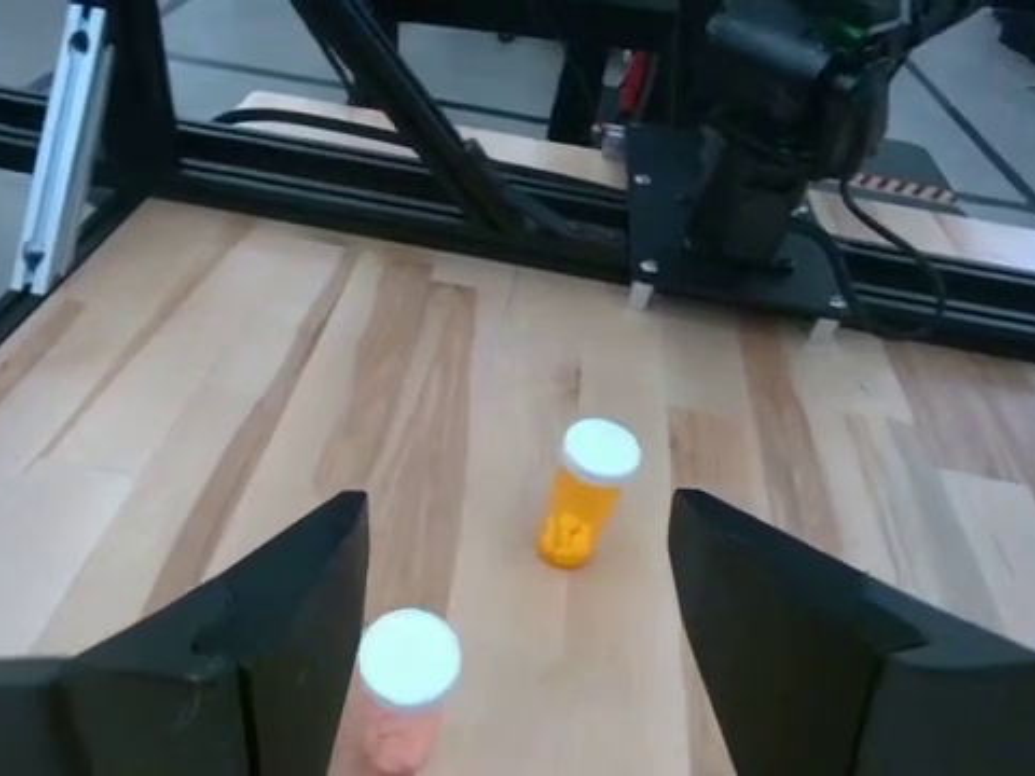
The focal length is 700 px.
### Suppose the pale orange medicine bottle at pixel (598, 464) is to be moved into the white cap at pixel (408, 654)'s column of the photo. Is the needed shift toward the right?
No

### Were the wrist camera rolled upside down about its lens axis, would the white cap at pixel (408, 654) show up to the right or left of the pale orange medicine bottle at pixel (598, 464)?
Right

